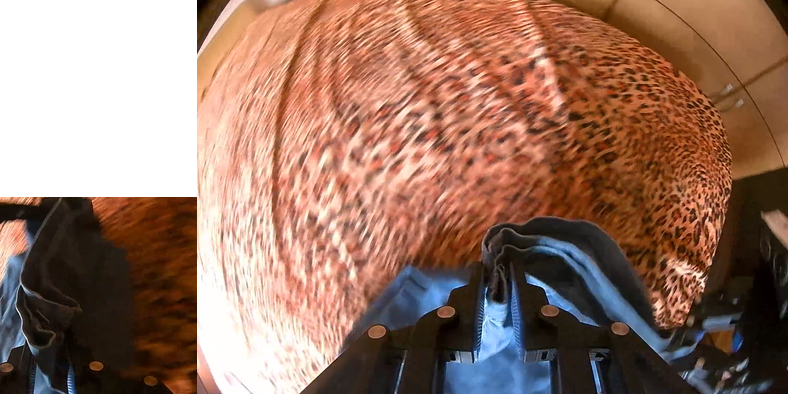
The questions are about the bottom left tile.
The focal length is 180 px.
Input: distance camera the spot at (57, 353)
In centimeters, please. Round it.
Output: Around 9 centimeters.
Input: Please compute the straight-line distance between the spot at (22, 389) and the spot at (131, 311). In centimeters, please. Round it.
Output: Just about 13 centimeters.
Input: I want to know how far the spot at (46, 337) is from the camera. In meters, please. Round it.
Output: Close to 0.09 meters.
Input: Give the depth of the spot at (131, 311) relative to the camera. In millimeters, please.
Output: Roughly 172 millimeters from the viewpoint.
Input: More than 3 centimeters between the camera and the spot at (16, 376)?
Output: yes
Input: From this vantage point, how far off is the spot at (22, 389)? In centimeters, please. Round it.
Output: It's about 6 centimeters away.
